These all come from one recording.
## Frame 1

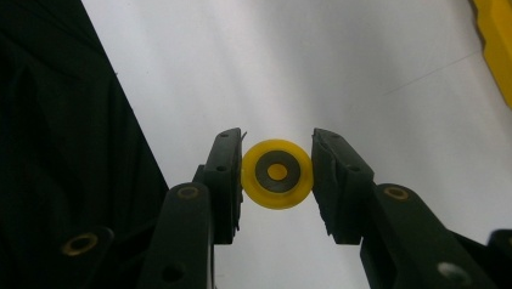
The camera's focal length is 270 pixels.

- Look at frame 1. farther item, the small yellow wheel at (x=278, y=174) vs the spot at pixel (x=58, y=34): spot at pixel (x=58, y=34)
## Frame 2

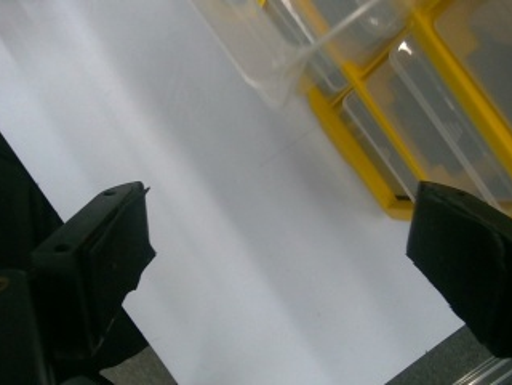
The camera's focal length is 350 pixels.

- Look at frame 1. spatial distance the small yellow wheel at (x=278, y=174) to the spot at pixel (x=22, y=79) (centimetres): 34.6
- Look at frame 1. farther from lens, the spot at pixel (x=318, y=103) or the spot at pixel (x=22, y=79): spot at pixel (x=22, y=79)
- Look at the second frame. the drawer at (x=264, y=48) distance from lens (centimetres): 38.6
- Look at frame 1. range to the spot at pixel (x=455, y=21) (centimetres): 21.9
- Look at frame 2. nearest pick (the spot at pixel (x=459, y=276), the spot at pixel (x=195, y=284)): spot at pixel (x=459, y=276)
